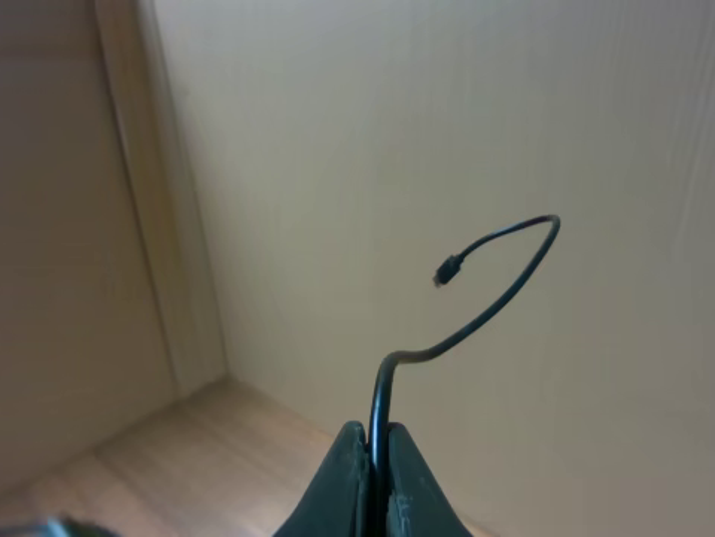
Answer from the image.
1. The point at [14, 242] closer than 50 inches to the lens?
Yes.
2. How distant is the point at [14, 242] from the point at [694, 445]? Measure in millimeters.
828 millimeters.
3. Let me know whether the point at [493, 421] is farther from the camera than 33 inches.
No.
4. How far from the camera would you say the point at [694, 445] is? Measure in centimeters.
40.6 centimeters.
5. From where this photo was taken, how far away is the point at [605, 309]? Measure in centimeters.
42.1 centimeters.
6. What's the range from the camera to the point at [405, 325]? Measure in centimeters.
60.2 centimeters.
